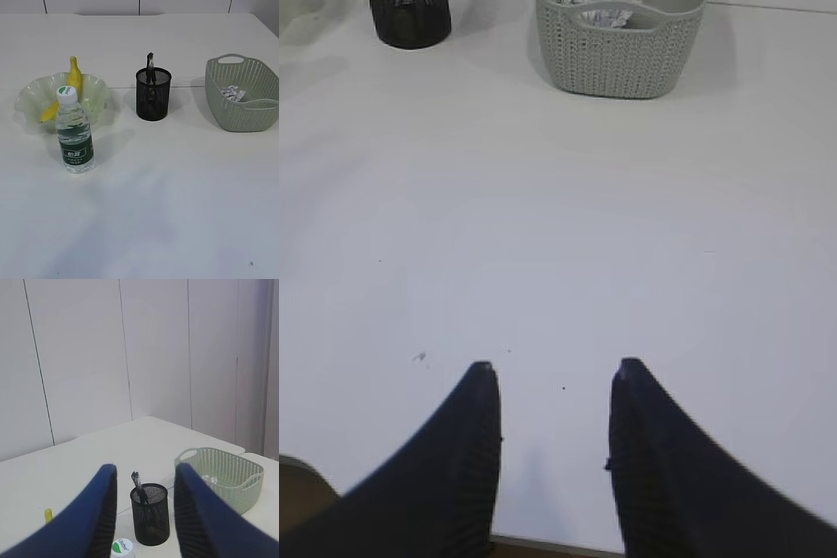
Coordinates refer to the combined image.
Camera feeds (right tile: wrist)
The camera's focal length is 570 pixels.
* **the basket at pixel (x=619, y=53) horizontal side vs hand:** right
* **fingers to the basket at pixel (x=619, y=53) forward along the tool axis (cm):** 42.3
